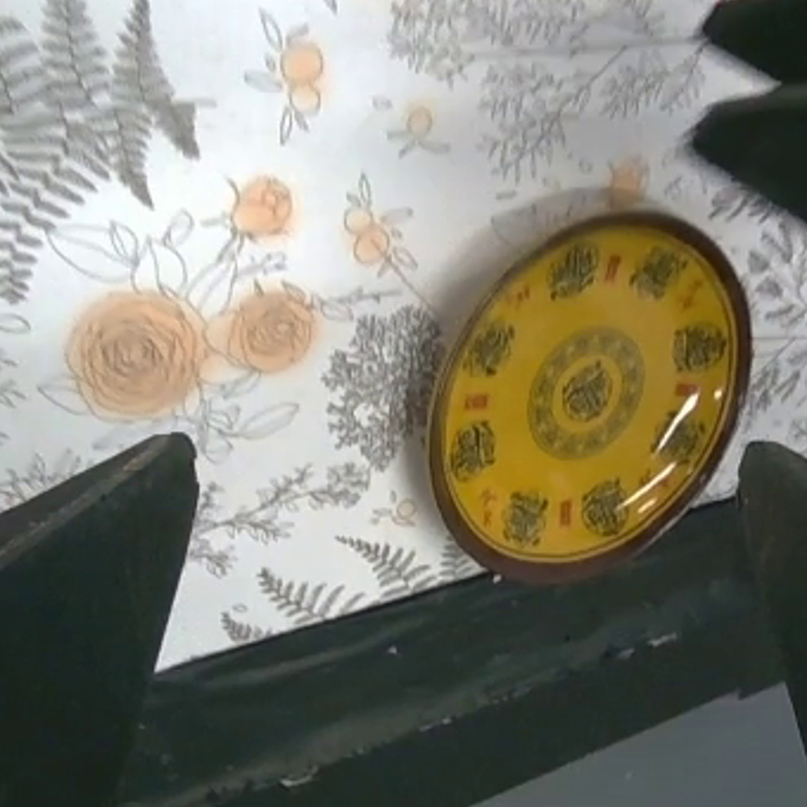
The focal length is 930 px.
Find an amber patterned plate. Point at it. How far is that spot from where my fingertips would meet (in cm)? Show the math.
Where the fingertips would meet: at (466, 461), depth: about 14.9 cm
Amber patterned plate: at (592, 388), depth: about 36.7 cm
Forward = object depth - fingertip depth = 36.7 - 14.9 = 21.8 cm
Right of the fingertips: about 4.7 cm
Down from the fingertips: about -0.2 cm
Straight-line distance = sqrt(forward^2 + right^2 + down^2) = sqrt(21.8^2 + 4.7^2 + (-0.2)^2) = 22.3 cm
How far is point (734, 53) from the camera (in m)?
0.25
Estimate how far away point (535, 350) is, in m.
0.35
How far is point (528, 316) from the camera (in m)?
0.34
